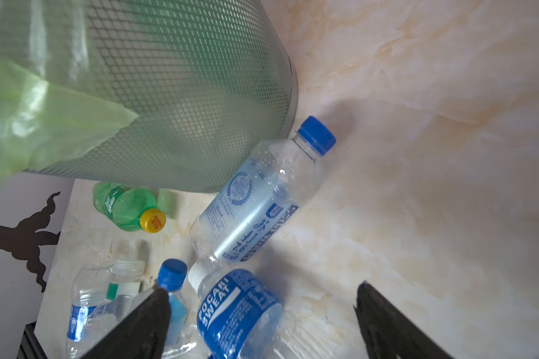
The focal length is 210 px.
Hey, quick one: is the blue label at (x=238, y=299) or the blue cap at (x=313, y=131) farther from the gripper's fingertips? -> The blue cap.
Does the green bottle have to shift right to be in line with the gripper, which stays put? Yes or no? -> Yes.
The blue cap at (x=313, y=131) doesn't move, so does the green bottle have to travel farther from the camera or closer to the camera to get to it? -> Closer.
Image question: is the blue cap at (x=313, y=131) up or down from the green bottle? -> Up.
